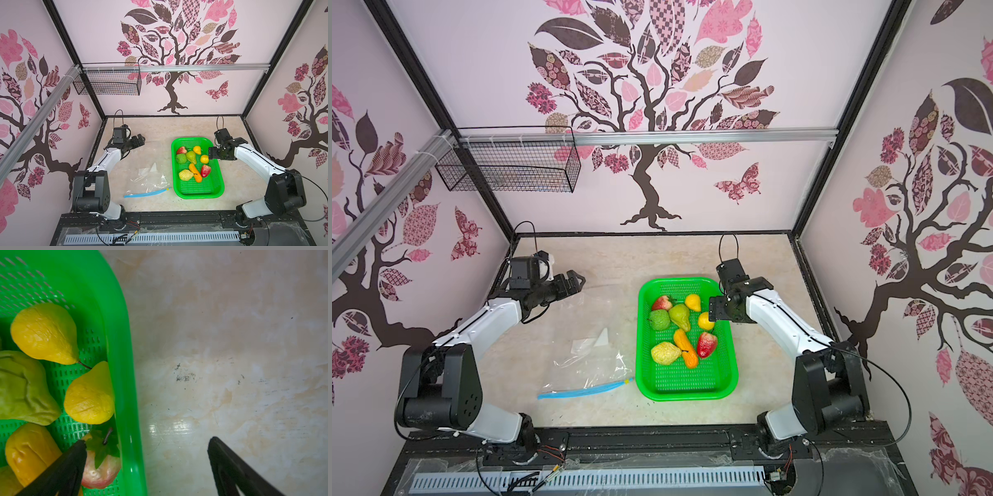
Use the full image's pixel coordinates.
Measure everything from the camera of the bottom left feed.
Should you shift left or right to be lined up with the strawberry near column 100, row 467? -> left
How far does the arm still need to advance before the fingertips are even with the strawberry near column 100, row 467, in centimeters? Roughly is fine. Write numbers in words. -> two centimetres
